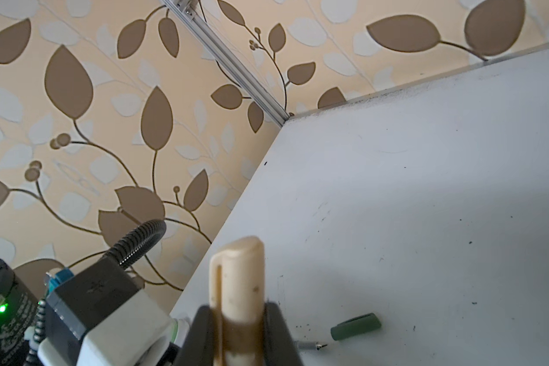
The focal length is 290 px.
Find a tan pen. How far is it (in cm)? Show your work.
Pixel: (237, 265)
Edges: (215, 329), (262, 329)
Apparent size = 262 - 215 = 47 px
True size: about 1.3 cm
Distance = focal length * true size / apparent size = 290 * 1.3 / 47 = 8.0 cm
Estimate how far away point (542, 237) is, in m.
0.260
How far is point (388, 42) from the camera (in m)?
0.529
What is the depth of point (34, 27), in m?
0.640
